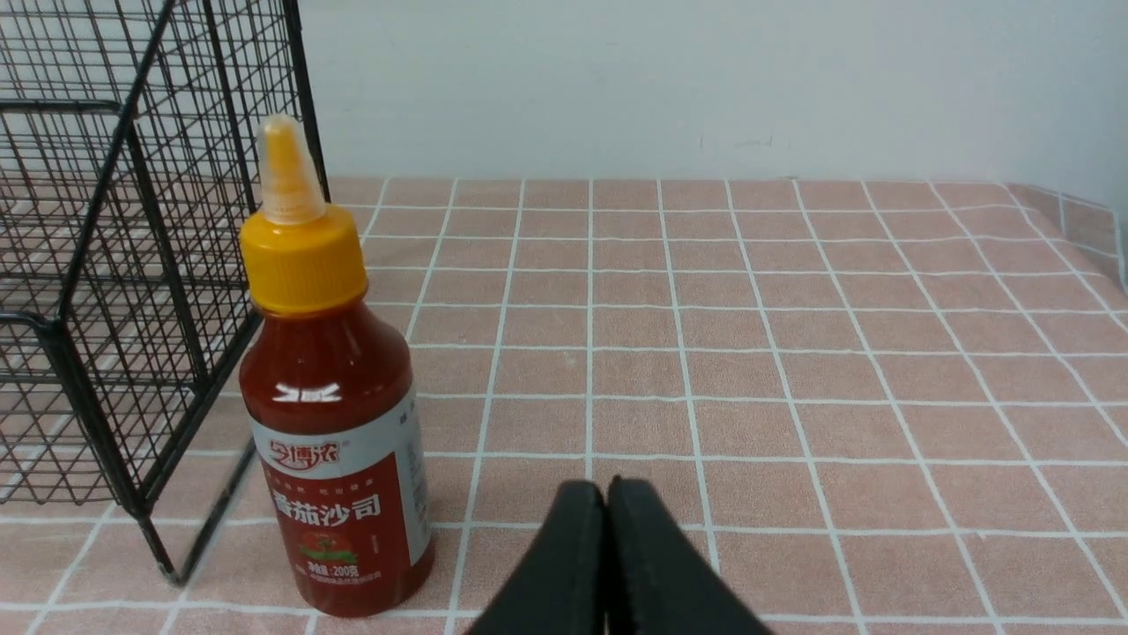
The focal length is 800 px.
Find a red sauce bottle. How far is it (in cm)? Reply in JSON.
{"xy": [327, 364], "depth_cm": 22.6}
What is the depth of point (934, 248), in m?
0.51
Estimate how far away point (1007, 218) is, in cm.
54.6
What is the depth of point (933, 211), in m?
0.56
